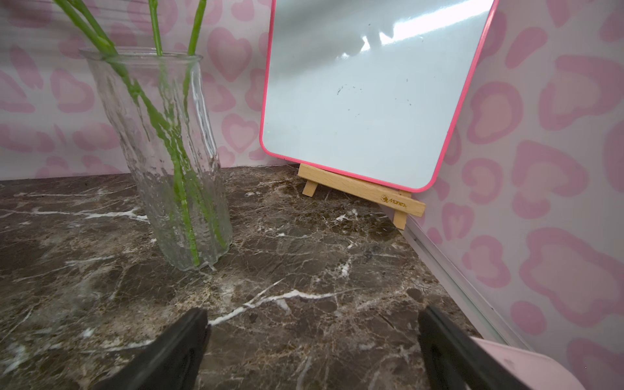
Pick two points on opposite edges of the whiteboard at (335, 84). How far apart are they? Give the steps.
Real size ≈ 28.1 cm
Edge pixels: (265, 78), (464, 96)
Apparent size = √((464 − 265)² + (96 − 78)²) = 200 px
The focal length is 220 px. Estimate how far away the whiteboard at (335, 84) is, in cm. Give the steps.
Depth = focal length × real size / apparent size = 220 × 28.1 / 200 = 30.9 cm
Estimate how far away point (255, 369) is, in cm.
17.7
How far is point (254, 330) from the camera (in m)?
0.201
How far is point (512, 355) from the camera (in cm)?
16.7
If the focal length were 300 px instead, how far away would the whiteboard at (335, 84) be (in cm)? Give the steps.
Depth = focal length × real size / apparent size = 300 × 28.1 / 200 = 42.1 cm
